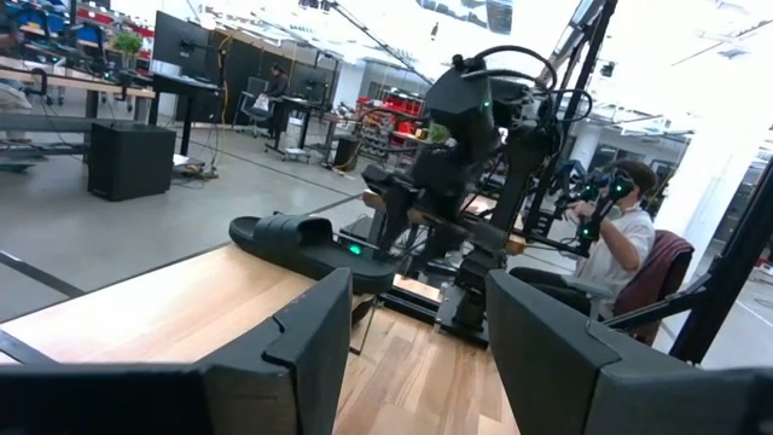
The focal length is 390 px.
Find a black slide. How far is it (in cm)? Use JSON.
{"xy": [288, 239], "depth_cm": 50.6}
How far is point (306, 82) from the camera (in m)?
5.196
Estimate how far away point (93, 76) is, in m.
3.036
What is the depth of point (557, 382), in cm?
6.9
